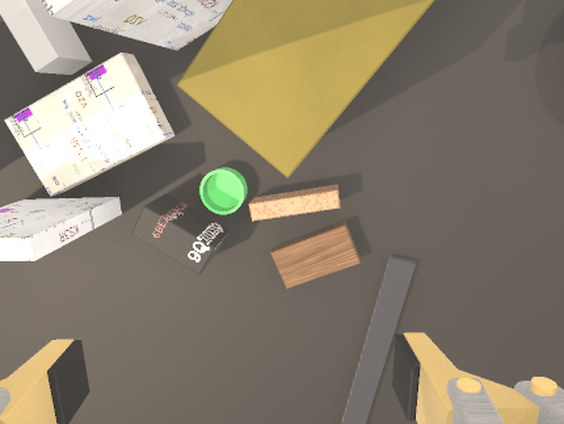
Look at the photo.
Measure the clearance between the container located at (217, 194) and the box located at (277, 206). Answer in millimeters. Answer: 6
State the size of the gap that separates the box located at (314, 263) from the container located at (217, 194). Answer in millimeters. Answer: 40
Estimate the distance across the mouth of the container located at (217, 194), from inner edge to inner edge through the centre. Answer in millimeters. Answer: 28
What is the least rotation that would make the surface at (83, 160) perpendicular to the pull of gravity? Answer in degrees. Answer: 0
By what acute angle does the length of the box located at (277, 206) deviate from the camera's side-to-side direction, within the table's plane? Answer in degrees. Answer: 11
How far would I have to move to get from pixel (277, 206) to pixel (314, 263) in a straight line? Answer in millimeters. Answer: 52
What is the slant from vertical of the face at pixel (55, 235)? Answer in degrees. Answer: 0
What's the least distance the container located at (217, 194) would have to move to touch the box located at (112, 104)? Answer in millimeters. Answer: 36
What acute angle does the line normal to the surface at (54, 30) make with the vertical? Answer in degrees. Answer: 90
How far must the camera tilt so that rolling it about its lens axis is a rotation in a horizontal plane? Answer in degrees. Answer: 16
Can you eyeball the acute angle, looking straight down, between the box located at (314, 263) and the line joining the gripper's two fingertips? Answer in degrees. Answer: 23
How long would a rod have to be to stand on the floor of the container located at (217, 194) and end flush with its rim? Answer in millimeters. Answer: 11
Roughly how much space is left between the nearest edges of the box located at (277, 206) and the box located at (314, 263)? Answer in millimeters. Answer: 15
